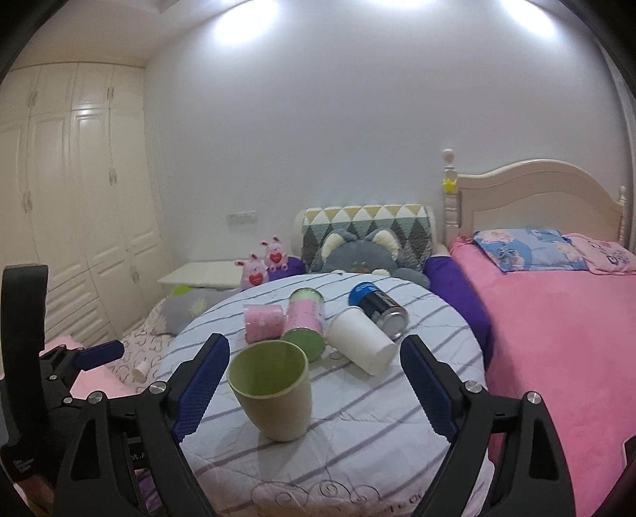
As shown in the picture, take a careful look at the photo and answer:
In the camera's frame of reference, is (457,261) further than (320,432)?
Yes

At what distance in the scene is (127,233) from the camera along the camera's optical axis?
154.8 cm

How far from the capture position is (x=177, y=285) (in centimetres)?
147.4

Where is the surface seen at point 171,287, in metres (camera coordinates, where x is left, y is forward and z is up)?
(1.006, 1.530, -0.103)

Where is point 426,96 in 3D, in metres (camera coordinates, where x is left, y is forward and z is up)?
(-0.595, 0.946, 0.926)

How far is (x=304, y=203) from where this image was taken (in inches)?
55.37

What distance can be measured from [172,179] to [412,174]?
1.721 m

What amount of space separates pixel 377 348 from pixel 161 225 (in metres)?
2.152

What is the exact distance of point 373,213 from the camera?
3.951 ft

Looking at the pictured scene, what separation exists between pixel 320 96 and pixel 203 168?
941mm

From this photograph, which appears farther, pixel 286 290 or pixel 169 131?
pixel 169 131

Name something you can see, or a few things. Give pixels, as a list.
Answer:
- pink bed (555,317)

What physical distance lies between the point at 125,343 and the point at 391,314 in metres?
1.497

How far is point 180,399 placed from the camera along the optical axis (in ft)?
0.215

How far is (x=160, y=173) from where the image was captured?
163.2cm

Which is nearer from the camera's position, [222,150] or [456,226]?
[456,226]

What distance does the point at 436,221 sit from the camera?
1.210 m

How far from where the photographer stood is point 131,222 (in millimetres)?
1583
